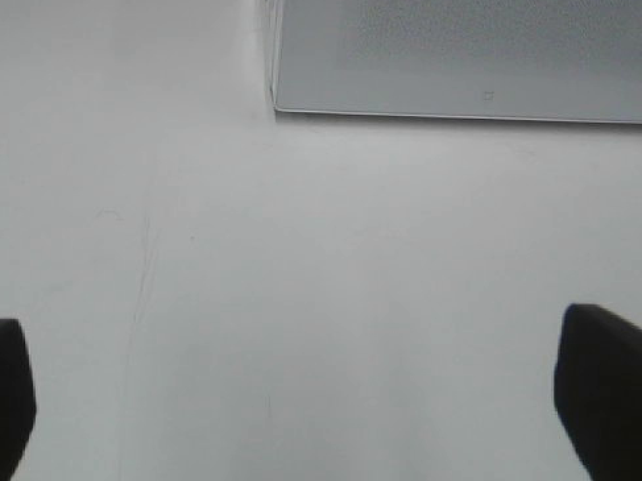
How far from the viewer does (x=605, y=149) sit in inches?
21.82

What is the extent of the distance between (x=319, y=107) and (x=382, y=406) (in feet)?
0.811

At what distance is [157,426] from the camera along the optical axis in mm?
372

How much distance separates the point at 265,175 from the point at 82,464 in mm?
237

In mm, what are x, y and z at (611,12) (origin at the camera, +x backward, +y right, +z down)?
(-477, 212, -167)

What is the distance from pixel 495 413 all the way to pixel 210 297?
189 mm

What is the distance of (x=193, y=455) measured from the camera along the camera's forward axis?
14.32 inches

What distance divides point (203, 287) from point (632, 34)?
36.9cm

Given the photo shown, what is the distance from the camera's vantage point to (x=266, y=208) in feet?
1.569

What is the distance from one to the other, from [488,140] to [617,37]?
0.398 ft

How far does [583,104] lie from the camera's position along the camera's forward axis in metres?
0.545

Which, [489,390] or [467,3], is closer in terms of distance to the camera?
[489,390]

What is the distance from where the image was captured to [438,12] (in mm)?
464

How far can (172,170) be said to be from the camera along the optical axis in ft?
1.617

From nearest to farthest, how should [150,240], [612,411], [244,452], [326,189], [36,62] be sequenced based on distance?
1. [612,411]
2. [244,452]
3. [150,240]
4. [326,189]
5. [36,62]

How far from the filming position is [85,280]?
1.395 ft

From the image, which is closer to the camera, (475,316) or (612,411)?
(612,411)

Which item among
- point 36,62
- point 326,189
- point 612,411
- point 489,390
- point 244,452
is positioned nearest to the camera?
point 612,411

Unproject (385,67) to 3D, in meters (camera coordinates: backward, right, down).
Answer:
(-0.497, 0.050, -0.133)

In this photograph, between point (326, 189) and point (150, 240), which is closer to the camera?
point (150, 240)

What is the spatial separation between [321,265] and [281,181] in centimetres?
8.4

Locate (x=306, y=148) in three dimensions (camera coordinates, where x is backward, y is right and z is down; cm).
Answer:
(-52.1, -1.2, -7.5)

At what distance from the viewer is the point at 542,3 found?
466 millimetres
